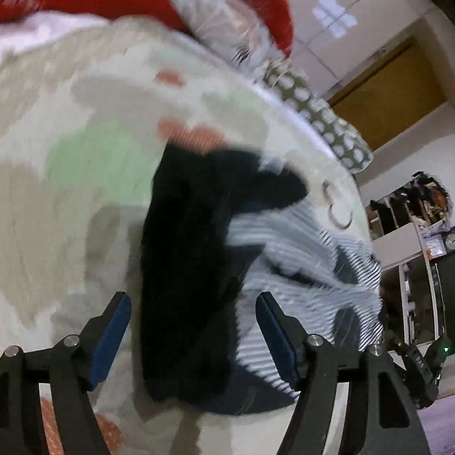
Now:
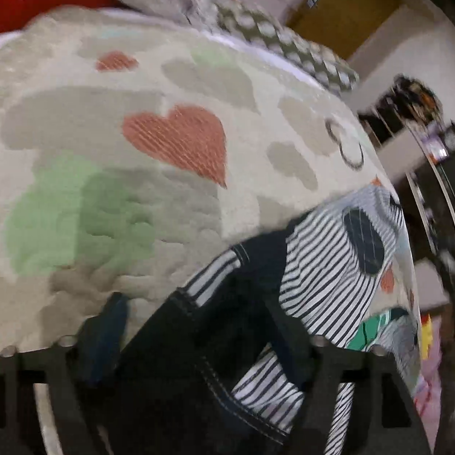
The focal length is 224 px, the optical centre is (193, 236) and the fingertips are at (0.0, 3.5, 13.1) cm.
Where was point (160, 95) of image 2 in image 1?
[193, 113]
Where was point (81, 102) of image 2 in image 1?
[135, 95]
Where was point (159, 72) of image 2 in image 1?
[199, 97]
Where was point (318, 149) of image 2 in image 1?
[308, 201]
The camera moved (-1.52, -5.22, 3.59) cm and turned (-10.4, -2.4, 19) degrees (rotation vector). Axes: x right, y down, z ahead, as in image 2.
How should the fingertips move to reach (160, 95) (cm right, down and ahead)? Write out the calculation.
Match in image 1: (193, 113)
Lens distortion: too large to triangulate
Depth by eye ≈ 18.2 cm
Right of the camera ≈ -3.1 cm
Down from the camera ≈ -13.5 cm
From the fingertips = (right, down, depth) - fingertips = (-3.1, -13.5, 18.2) - (0.0, 3.5, 13.1) = (-3.1, -17.0, 5.1) cm
Between the fingers? no
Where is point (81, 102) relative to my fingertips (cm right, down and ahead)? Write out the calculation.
Match in image 1: (135, 95)
Lens distortion: large, but it mostly cancels out here
With the camera's turn undone = (135, 95) rotated by (10.4, 2.4, -19) degrees = (83, 64)
Parallax in y = 64 - 102 = -38 px
Pixels from centre = 64 - 236 = -172 px
Depth = (focal length · move down - pixels from centre · move ahead) / parallax = (224 · (-5.22) - (-172) · 3.59) / (-38) = (-1169.28 - (-617.48)) / (-38) = -551.8 / (-38) = 14.5 cm
Right of the camera ≈ -9.3 cm
Down from the camera ≈ -11.1 cm
From the fingertips = (right, down, depth) - fingertips = (-9.3, -11.1, 14.5) - (0.0, 3.5, 13.1) = (-9.3, -14.6, 1.4) cm
Between the fingers? no
